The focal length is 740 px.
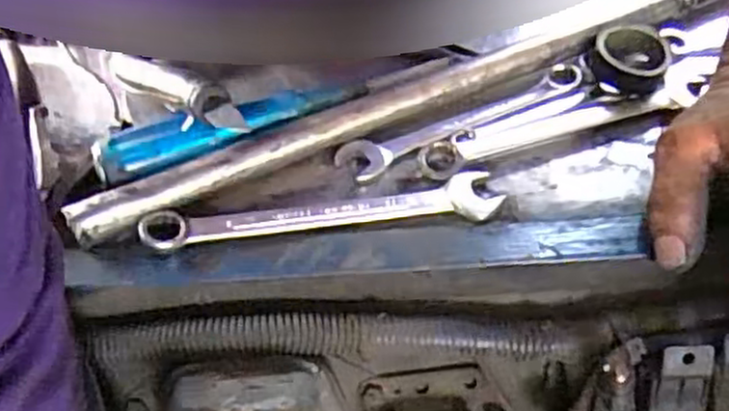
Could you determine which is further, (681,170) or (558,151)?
(558,151)

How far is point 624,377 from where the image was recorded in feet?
1.053

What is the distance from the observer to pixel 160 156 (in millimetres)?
356

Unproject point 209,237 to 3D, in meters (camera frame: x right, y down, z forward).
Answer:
(-0.072, 0.015, 0.342)

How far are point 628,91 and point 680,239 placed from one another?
4.24 inches

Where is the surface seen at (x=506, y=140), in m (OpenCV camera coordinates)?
(0.075, -0.034, 0.390)

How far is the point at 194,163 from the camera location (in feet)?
1.162

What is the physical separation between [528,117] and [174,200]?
193mm

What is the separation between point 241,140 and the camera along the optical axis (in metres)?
0.362

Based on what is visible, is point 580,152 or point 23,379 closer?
point 23,379

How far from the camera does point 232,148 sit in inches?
14.20

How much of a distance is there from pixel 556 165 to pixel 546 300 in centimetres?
7.2

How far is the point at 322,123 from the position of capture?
1.215ft

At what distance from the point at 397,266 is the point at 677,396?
13.6 centimetres

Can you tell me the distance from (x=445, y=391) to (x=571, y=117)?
0.529 ft

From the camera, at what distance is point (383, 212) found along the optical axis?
35.7 cm

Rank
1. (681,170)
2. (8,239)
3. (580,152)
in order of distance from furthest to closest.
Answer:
1. (580,152)
2. (681,170)
3. (8,239)

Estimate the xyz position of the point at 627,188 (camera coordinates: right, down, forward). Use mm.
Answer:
(131, -8, 370)

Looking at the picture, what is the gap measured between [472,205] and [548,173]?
0.160ft

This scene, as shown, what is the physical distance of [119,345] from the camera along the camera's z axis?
33.0 cm

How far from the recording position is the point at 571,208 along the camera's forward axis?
36.3cm

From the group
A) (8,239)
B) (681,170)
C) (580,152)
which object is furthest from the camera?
(580,152)

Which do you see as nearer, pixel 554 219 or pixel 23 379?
pixel 23 379
